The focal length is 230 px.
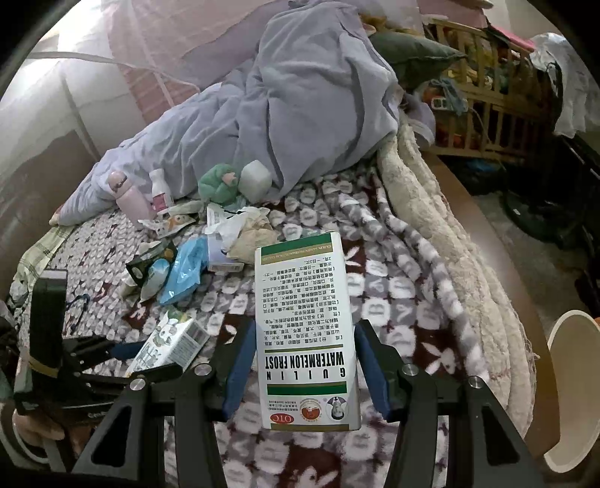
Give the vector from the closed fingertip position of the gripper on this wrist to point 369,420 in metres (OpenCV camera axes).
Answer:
(0.047, 0.072, 0.003)

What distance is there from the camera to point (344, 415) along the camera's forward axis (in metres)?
0.09

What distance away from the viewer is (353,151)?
0.932 ft

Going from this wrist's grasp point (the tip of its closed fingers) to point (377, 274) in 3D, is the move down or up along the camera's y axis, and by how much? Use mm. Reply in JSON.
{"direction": "up", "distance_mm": 28}

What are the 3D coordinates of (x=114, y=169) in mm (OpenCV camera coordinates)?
(-663, -342, 568)

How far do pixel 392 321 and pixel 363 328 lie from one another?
0.09m

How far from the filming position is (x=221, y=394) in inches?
2.58

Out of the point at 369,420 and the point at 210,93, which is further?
the point at 210,93

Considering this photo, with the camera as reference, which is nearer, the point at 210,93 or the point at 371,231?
the point at 371,231

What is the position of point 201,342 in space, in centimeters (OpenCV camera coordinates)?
(-10.5, 7.9, 21.7)

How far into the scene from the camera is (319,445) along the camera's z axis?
5.16 inches

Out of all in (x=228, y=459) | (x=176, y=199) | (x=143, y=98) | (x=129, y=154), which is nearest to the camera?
(x=228, y=459)

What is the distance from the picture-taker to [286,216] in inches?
12.34

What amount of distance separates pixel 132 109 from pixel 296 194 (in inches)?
71.35

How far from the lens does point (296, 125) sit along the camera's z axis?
266 millimetres

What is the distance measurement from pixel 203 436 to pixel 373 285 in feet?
0.63

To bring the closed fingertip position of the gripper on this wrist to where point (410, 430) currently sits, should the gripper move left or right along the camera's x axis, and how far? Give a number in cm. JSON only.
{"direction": "right", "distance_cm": 2.9}

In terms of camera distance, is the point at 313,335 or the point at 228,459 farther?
the point at 228,459

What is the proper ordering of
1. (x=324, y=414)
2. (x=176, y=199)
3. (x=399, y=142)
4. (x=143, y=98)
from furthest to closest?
(x=143, y=98), (x=176, y=199), (x=399, y=142), (x=324, y=414)

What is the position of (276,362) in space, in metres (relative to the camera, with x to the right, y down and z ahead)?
(-0.012, 0.046, 0.104)

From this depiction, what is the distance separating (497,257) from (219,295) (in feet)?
1.07

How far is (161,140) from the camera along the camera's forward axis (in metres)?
0.40

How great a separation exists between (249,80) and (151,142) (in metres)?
0.31

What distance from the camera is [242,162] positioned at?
32.7 cm

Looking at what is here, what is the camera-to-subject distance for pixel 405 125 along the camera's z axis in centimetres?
28.1

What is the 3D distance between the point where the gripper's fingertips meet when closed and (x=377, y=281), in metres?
0.11

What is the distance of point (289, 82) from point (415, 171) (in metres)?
0.20
